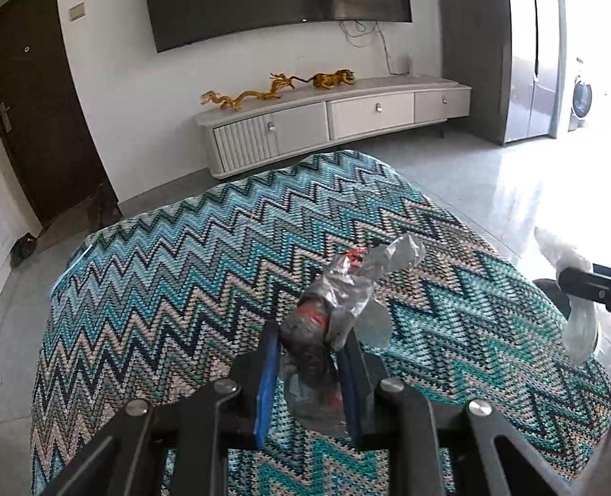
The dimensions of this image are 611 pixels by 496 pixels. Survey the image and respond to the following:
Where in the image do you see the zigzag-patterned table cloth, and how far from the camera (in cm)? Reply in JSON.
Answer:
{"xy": [179, 294], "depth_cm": 32.0}

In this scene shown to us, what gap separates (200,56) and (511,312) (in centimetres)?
159.9

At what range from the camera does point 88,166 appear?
5.567 ft

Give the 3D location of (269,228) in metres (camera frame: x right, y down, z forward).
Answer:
(-0.048, -0.027, 0.398)

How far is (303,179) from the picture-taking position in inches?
19.12

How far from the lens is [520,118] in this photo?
155.6 cm

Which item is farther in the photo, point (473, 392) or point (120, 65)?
point (120, 65)

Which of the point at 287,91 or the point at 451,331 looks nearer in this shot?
the point at 451,331

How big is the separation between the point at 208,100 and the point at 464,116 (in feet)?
5.667

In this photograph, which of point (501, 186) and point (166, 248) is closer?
point (166, 248)

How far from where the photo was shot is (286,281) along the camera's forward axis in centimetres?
31.8

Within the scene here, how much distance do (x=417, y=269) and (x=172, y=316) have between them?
273 millimetres

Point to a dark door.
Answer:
(35,103)

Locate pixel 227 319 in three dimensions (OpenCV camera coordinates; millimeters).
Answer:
(-80, 73, 287)

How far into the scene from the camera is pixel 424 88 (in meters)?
1.530

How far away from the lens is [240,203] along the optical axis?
45.6 centimetres

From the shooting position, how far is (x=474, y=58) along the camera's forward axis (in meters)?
1.492

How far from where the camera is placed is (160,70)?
1157mm

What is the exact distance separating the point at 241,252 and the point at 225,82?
134.9 cm

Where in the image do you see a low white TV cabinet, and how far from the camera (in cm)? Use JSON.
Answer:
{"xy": [337, 122], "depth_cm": 145.8}
